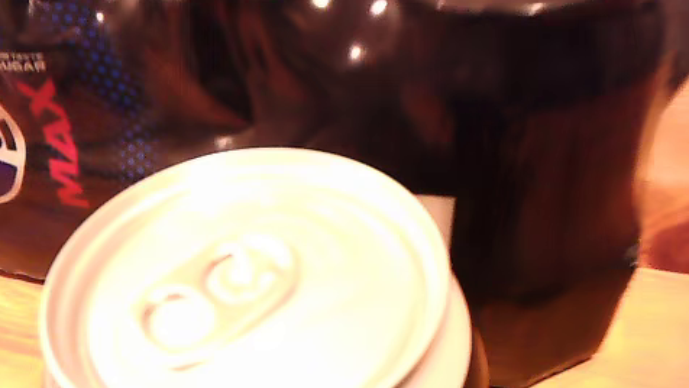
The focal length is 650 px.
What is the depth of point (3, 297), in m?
0.260
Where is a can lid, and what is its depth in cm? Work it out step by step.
Location: (246, 300)
Edge pixels: (45, 346), (446, 253)
Size in pixels = sqrt((446 - 45)^2 + (346 - 253)^2) = 412 px
Physical size ≈ 5.4 cm
Distance from the camera = focal length * physical size / size in pixels = 650 * 5.4 / 412 = 8.5 cm
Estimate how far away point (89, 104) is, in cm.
18.2
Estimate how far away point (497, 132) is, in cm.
14.0
